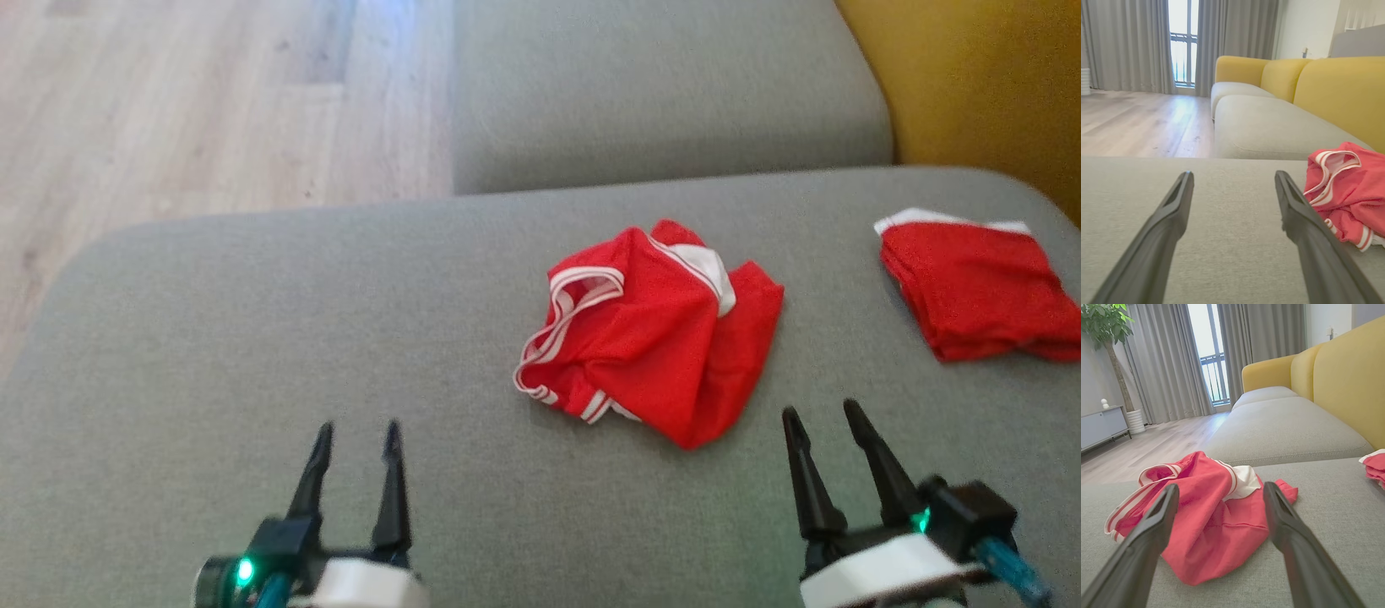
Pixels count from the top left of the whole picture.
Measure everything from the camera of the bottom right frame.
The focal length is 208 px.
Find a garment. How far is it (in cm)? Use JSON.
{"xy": [1209, 507], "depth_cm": 23.6}
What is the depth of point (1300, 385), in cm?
182.7
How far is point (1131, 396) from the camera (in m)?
3.639
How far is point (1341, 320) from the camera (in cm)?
162.3
